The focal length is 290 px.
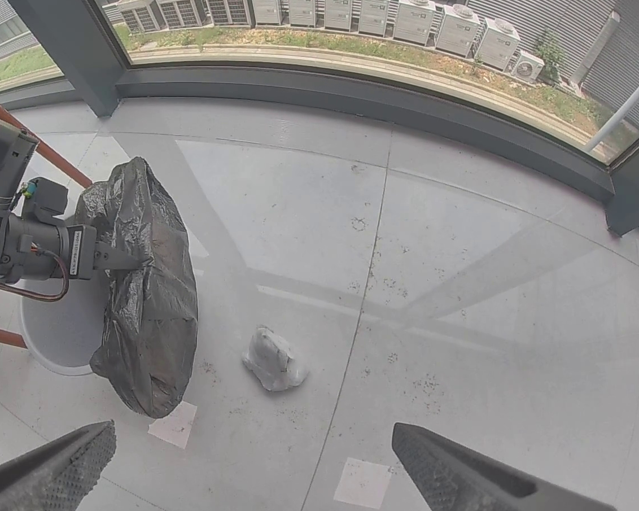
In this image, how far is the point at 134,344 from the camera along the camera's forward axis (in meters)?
0.27

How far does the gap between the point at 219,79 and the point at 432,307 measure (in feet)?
2.34

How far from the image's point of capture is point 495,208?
62.5 centimetres

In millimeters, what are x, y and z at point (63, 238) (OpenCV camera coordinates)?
(-264, -25, 234)

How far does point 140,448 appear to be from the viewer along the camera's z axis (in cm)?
40.7

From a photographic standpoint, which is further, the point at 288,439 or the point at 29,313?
the point at 288,439

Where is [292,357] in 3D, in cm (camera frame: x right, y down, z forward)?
(-4.2, 16.6, 46.4)

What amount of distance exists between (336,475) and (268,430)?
14.3 centimetres

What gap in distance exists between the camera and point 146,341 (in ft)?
0.92

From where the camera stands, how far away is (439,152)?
2.193 feet

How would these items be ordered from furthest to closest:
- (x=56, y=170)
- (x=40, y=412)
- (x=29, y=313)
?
(x=56, y=170)
(x=40, y=412)
(x=29, y=313)

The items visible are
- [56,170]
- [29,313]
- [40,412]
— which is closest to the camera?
[29,313]

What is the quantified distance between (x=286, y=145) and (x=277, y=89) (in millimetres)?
151

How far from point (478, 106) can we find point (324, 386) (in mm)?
722

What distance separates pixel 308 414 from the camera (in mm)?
461

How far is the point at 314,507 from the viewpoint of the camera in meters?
0.40

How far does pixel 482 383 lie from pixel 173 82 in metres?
0.99

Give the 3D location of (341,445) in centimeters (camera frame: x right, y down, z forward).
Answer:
(4.9, 32.0, 44.5)

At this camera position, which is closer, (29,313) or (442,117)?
(29,313)

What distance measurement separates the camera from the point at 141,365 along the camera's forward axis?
274 millimetres

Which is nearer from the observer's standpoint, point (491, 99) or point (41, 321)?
point (41, 321)

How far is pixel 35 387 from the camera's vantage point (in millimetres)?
417

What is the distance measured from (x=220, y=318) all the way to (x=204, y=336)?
1.80 inches
